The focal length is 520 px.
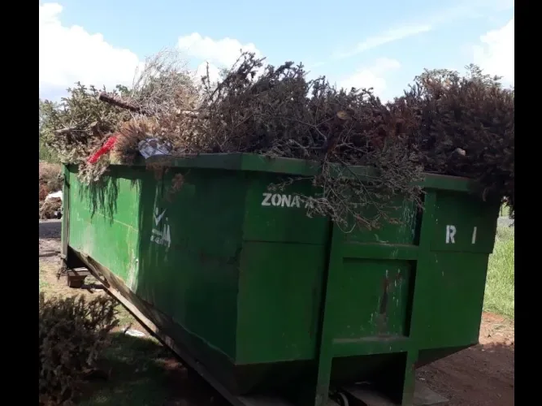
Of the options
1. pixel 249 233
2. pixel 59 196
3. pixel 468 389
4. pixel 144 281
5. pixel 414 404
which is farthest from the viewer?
pixel 59 196

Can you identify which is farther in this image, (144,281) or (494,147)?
(144,281)

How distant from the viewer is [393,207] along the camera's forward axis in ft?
9.76

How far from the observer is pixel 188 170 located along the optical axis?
3.42m

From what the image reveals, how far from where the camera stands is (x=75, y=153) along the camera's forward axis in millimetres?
6020

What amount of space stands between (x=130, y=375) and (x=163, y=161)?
80.3 inches

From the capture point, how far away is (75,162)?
6.13 meters

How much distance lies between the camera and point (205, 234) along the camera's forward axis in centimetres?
314

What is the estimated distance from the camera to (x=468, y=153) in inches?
129

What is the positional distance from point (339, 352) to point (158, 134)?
6.95 feet

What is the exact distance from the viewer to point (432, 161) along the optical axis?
3267 mm

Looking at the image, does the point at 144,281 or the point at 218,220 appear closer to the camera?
the point at 218,220

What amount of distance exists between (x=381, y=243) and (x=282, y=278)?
66cm

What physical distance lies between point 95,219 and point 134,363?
1.80m

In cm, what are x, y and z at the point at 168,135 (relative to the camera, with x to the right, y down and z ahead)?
(-75, -50, 379)

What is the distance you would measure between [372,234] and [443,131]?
0.90m

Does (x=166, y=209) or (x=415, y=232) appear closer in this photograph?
(x=415, y=232)

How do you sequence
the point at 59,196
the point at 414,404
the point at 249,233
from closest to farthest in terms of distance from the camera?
1. the point at 249,233
2. the point at 414,404
3. the point at 59,196

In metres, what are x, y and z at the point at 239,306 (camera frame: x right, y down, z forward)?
(-0.17, 0.55, 2.77)

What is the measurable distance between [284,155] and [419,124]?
3.49 feet

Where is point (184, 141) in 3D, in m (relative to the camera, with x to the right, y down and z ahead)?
(-0.60, -0.42, 3.58)

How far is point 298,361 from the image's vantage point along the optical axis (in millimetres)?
2973

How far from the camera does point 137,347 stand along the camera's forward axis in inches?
203
